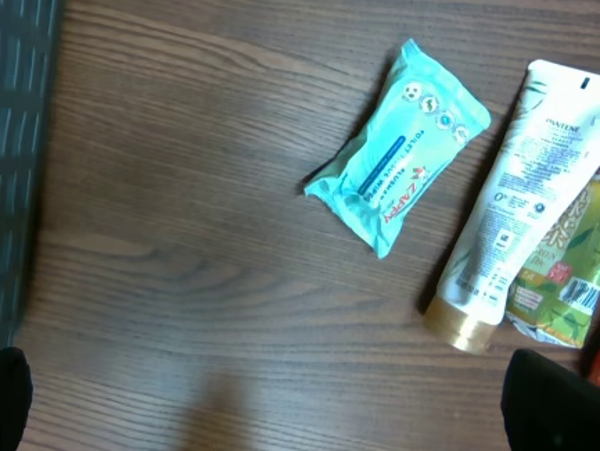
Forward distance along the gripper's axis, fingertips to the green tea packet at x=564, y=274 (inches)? Around 7.4 in forward.
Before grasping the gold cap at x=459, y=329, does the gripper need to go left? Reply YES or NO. NO
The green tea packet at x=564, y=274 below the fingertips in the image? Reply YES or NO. NO.
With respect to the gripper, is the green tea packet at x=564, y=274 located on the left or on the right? That's right.
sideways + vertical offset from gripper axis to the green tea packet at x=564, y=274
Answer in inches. It's 8.3 in right and 3.9 in down.
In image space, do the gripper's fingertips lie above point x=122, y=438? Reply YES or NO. YES.
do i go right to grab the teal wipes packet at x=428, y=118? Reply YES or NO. YES
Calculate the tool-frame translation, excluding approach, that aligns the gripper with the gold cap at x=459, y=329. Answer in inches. Shift 5.5 in right and 5.4 in down.
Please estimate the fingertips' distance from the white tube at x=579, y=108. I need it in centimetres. My estimate: 32.2 cm.
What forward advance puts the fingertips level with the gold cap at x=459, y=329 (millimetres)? About 175 mm.
